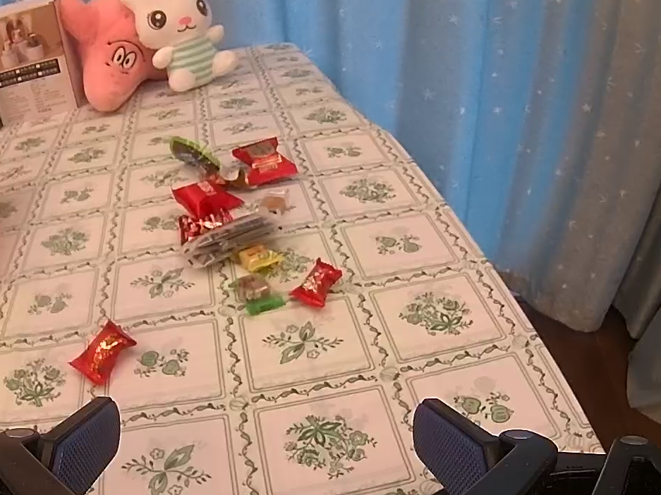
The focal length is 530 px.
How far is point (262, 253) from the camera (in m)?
0.433
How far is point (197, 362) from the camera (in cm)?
37.1
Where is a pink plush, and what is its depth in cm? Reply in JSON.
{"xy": [116, 63], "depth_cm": 73.5}
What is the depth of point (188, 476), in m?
0.302
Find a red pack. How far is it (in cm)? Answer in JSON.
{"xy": [96, 362], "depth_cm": 36.4}
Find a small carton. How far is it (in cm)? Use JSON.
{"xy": [26, 50], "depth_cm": 69.8}
